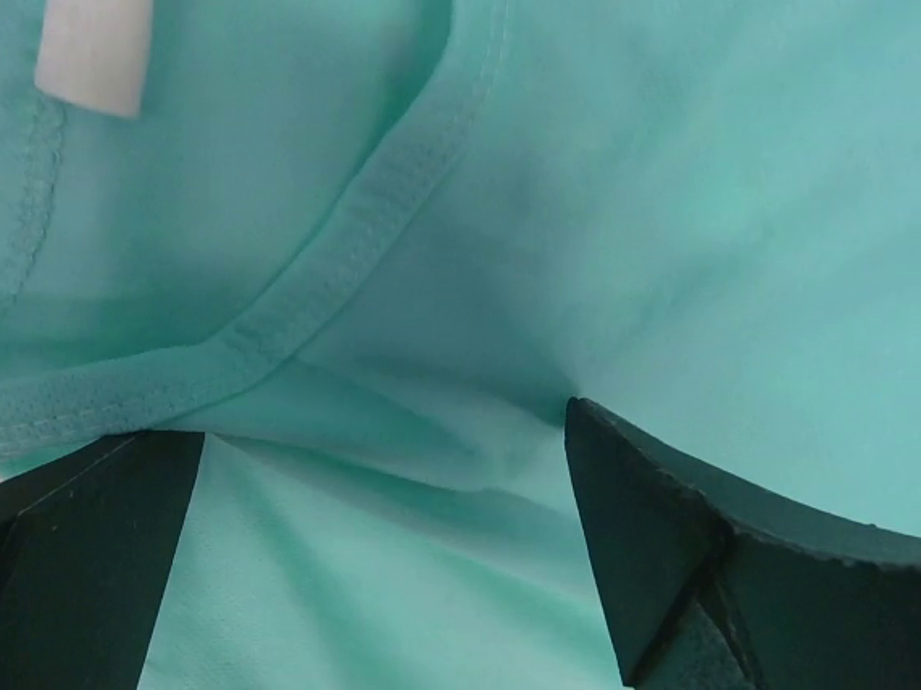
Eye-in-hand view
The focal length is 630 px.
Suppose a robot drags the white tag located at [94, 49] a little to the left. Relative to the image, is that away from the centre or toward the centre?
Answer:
away from the centre
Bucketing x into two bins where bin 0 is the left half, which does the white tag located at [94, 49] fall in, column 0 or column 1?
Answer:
column 0
